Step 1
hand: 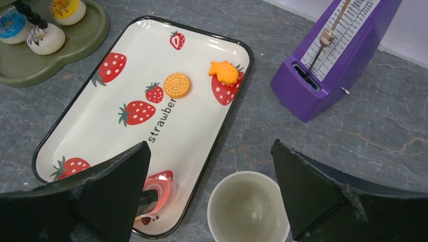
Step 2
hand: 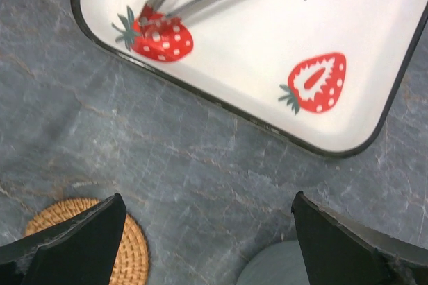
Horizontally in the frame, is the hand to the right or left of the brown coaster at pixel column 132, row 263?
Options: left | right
right
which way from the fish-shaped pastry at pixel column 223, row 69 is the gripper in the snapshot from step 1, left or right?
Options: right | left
left
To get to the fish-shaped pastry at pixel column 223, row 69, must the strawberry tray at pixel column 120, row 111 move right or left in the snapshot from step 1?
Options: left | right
right
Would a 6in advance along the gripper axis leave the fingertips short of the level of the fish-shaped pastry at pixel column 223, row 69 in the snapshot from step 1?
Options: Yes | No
Yes
